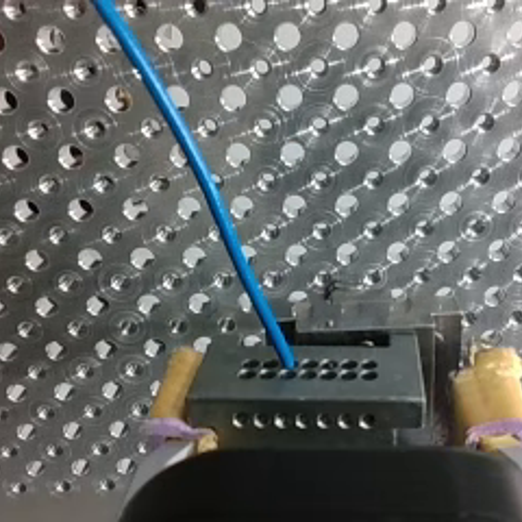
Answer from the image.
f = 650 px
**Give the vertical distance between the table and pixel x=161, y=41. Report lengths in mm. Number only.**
0

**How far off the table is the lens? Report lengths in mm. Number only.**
238

